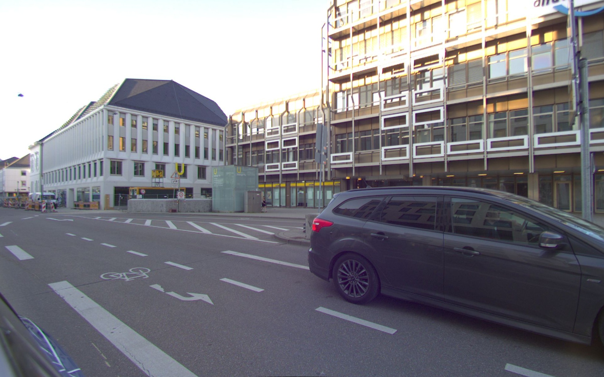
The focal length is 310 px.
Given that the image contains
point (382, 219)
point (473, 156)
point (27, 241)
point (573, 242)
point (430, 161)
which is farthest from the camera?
point (430, 161)

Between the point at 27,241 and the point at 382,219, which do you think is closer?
the point at 382,219

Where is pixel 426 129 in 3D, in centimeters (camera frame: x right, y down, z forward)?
(1024, -444, 2492)

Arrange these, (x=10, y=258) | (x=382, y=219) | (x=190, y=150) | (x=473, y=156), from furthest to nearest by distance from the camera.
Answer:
(x=190, y=150)
(x=473, y=156)
(x=10, y=258)
(x=382, y=219)

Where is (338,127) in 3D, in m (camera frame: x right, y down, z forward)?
(3.86, -5.55, 29.60)

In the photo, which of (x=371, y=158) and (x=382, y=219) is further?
(x=371, y=158)

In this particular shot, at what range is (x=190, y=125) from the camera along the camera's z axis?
49.4 meters

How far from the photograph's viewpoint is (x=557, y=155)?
19826 millimetres

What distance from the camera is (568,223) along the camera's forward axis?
2.76 meters

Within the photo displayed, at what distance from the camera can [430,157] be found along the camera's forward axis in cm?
2348

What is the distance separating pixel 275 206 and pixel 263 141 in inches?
304

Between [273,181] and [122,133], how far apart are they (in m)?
22.0

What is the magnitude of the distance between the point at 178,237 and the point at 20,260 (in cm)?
393

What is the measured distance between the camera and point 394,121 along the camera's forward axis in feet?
86.5

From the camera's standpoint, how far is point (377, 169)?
88.9 feet

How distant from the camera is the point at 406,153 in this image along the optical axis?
2560cm

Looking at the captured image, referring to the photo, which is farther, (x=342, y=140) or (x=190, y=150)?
(x=190, y=150)

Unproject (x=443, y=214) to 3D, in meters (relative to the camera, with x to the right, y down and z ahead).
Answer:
(1.56, 0.28, 3.37)

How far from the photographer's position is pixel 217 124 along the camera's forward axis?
176 feet

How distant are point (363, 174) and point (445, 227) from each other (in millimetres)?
24963

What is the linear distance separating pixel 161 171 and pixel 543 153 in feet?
155

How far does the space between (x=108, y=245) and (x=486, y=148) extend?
22.4m

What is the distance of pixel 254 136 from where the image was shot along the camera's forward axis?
40.3 meters
